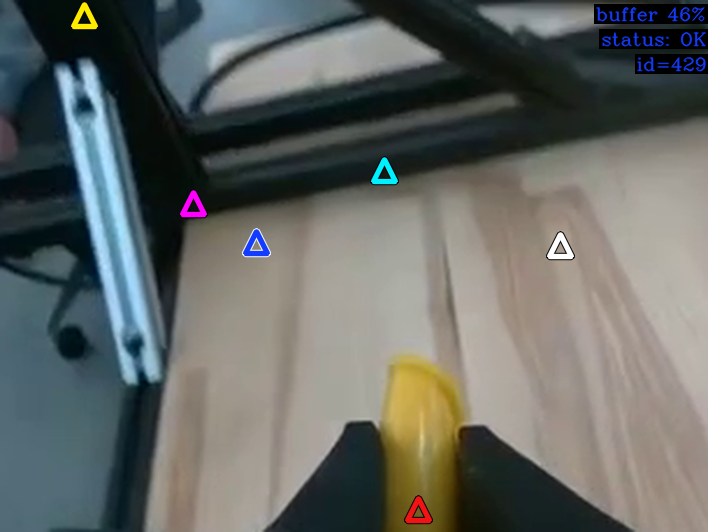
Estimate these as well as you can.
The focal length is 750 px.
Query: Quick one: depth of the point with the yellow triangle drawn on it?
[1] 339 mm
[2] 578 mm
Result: [1] 339 mm
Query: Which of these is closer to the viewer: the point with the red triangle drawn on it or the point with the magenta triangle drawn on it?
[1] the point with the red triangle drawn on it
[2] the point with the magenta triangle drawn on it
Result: [1] the point with the red triangle drawn on it
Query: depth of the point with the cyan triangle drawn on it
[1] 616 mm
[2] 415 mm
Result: [2] 415 mm
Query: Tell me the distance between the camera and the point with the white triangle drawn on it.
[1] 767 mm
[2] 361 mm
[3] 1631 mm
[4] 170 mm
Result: [2] 361 mm
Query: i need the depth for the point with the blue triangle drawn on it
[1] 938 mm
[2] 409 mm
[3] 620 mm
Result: [2] 409 mm
